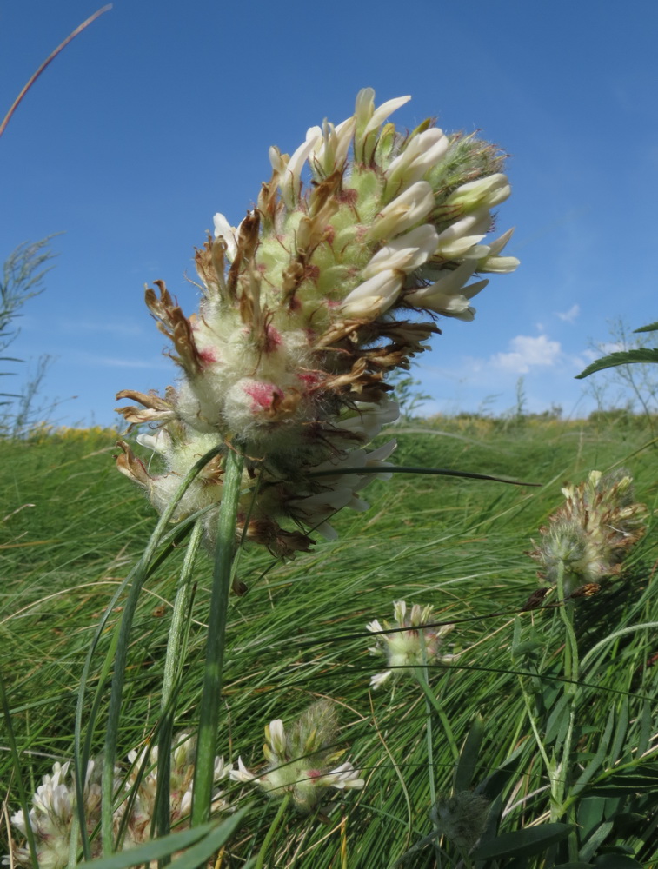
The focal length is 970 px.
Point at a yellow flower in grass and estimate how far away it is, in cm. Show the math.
Location: (591, 531)
Edges: (550, 582), (632, 478)
Size in pixels = √((632 − 550)² + (582 − 478)²) = 132 px
True size ≈ 4.9 cm
Depth = focal length × true size / size in pixels = 970 × 4.9 / 132 = 36.0 cm
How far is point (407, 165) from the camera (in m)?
0.20
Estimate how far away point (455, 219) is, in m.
0.21
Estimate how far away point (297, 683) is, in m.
0.42
